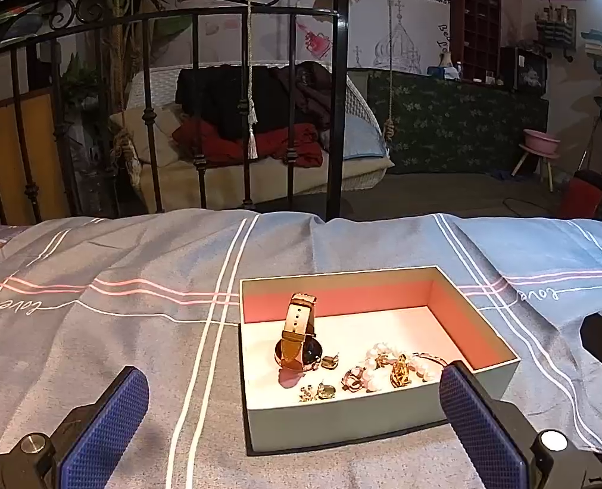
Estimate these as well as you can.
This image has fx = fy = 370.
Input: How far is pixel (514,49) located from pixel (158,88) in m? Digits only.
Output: 2.87
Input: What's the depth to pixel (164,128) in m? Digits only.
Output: 1.47
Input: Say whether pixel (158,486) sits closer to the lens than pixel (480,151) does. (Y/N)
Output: Y
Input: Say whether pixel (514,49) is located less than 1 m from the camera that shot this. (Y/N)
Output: N
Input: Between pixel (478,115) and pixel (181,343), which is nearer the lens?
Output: pixel (181,343)
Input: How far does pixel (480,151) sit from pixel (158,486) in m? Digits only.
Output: 2.99
